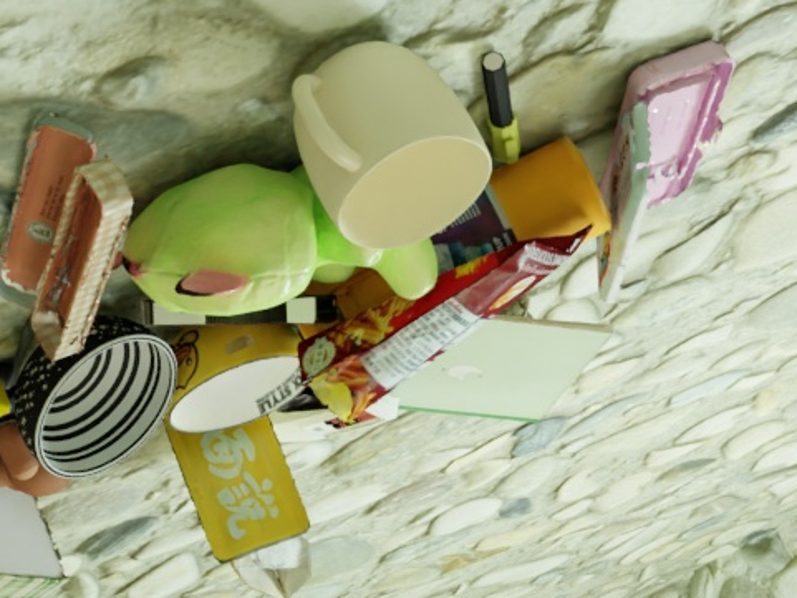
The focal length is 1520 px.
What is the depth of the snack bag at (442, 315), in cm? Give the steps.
Edge pixels: (337, 422), (584, 229)
True size across the line of sight ≈ 21.3 cm
Apparent size = √((584 - 337)² + (422 - 229)²) = 313 px
Depth = focal length × true size / apparent size = 1520 × 21.3 / 313 = 103.4 cm
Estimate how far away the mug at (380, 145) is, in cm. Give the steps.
Edge pixels: (333, 55), (441, 231)
True size across the line of sight ≈ 11.9 cm
Apparent size = √((441 - 333)² + (231 - 55)²) = 206 px
Depth = focal length × true size / apparent size = 1520 × 11.9 / 206 = 87.8 cm
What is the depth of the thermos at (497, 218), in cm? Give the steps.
Edge pixels: (310, 290), (595, 177)
True size across the line of sight ≈ 22.1 cm
Apparent size = √((595 - 310)² + (290 - 177)²) = 307 px
Depth = focal length × true size / apparent size = 1520 × 22.1 / 307 = 109.4 cm
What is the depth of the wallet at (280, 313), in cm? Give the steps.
Edge pixels: (150, 316), (337, 309)
True size across the line of sight ≈ 12.9 cm
Apparent size = √((337 - 150)² + (316 - 309)²) = 187 px
Depth = focal length × true size / apparent size = 1520 × 12.9 / 187 = 104.9 cm
